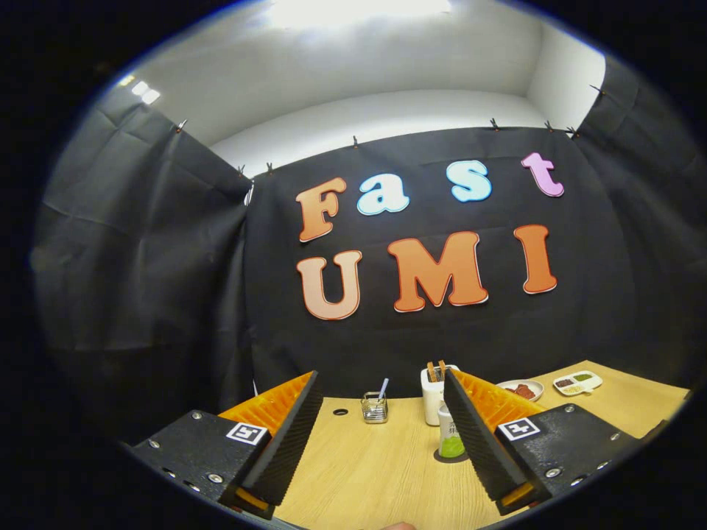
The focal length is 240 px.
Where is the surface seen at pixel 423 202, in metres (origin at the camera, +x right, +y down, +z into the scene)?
(0.283, -0.301, 0.947)

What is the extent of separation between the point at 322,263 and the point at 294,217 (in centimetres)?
33.5

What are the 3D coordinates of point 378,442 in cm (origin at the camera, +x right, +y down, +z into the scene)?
(4.3, 49.7, 43.3)

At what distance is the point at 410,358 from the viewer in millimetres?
795

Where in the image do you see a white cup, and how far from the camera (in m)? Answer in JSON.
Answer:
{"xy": [431, 401], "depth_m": 0.481}

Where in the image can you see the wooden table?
[375, 471]

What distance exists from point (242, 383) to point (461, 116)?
7.111 feet

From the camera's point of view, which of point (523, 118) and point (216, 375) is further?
point (523, 118)

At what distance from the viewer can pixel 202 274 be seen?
2.806ft

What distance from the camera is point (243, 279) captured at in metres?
1.102

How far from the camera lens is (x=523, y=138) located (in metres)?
0.891

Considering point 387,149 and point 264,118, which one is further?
point 264,118

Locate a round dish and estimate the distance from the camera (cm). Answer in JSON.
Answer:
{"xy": [521, 389], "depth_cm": 53.0}

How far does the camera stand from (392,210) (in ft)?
3.217

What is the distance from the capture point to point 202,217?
924 millimetres

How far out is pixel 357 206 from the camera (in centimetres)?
104.5

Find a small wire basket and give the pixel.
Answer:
(374, 408)

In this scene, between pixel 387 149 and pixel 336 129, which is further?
pixel 336 129

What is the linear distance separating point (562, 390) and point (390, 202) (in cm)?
105.6

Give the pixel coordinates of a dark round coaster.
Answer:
(444,457)

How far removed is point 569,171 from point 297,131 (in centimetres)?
201.1

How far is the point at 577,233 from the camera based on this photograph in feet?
2.276
